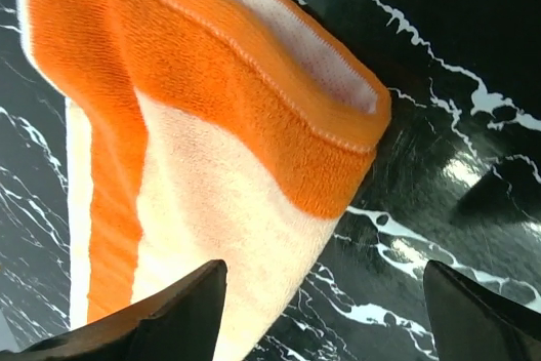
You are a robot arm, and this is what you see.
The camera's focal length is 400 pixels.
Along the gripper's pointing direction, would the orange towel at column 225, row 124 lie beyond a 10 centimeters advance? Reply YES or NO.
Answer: NO
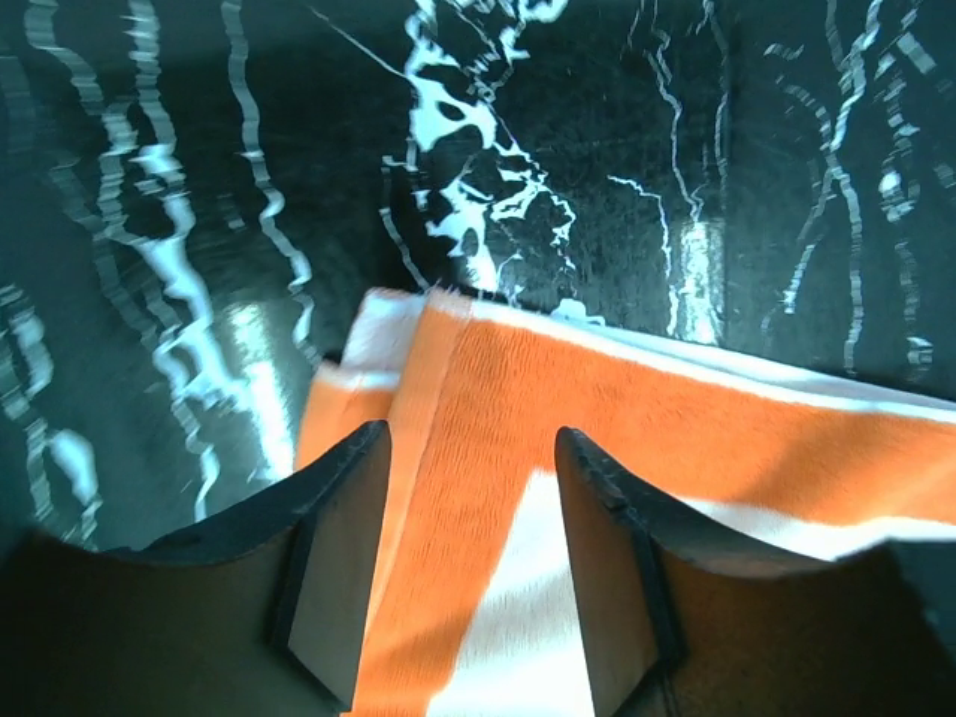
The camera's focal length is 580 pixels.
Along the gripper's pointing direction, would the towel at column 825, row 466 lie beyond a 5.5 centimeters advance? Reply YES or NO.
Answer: NO
